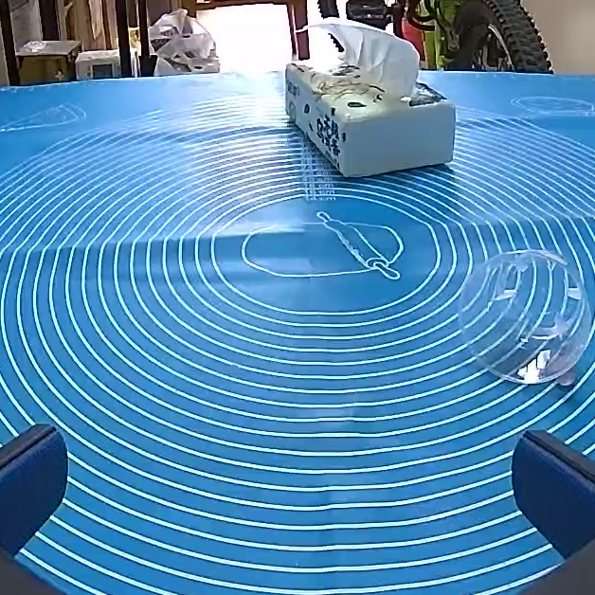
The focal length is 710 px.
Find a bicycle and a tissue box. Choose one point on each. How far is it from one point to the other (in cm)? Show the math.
Bicycle: pixel (474, 28), depth ≈ 99.8 cm
Tissue box: pixel (369, 132), depth ≈ 48.4 cm
Gap across the image ≈ 34.0 cm
Depth gap = 99.8 - 48.4 = 51.4 cm
Straight-line distance = sqrt(gap across the image^2 + depth gap^2) = sqrt(34.0^2 + 51.4^2) = 61.6 cm
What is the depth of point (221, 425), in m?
0.306
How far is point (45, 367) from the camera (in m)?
0.336
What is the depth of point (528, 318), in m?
0.364
